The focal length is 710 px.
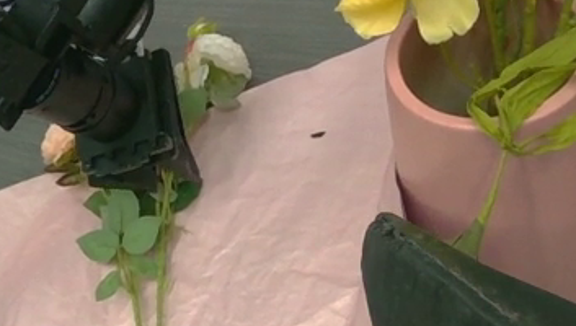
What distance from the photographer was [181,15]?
31.97 inches

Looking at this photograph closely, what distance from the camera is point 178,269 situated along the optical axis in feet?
2.04

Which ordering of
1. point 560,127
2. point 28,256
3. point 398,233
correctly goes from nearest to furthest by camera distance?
point 398,233 < point 560,127 < point 28,256

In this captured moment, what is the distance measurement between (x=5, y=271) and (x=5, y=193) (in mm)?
96

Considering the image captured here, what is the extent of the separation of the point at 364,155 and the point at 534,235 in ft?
0.96

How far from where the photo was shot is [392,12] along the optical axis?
0.974 feet

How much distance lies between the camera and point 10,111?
0.46 metres

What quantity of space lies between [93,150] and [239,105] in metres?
0.20

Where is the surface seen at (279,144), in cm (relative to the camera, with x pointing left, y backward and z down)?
(1.0, -66.8, -1.8)

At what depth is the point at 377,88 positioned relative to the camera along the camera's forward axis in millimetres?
672

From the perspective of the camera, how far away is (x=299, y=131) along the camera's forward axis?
2.198 feet

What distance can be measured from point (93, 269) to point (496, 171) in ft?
1.44

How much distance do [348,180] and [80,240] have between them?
245 mm

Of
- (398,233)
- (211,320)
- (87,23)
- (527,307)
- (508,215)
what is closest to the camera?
(527,307)

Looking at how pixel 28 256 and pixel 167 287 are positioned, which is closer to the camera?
pixel 167 287

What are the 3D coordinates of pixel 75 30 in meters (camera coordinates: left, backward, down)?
(0.139, -0.446, -0.087)

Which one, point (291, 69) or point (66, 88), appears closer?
point (66, 88)

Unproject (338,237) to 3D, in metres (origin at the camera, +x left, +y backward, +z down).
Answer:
(-0.039, -0.597, 0.061)

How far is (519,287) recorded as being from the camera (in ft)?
0.35

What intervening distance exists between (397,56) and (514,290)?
9.18 inches

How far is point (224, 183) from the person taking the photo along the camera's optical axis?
66.1 centimetres

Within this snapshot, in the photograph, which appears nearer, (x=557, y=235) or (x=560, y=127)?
(x=560, y=127)

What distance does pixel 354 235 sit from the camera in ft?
1.95
